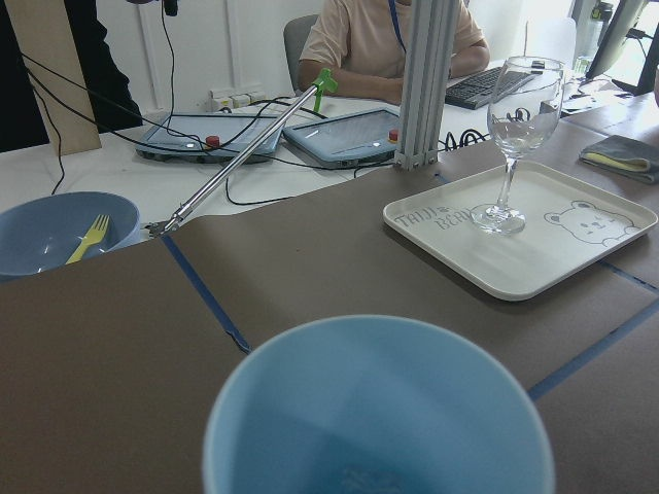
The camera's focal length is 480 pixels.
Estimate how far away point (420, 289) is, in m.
0.502
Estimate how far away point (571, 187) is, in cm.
69.6
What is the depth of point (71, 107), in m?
0.969
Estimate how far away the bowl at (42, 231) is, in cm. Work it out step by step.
True size ≈ 8.4 cm
Opposite edges: (54, 196), (71, 253)
Size in pixels = √((71 − 54)² + (253 − 196)²) = 59 px
Depth = focal length × true size / size in pixels = 480 × 8.4 / 59 = 68.3 cm
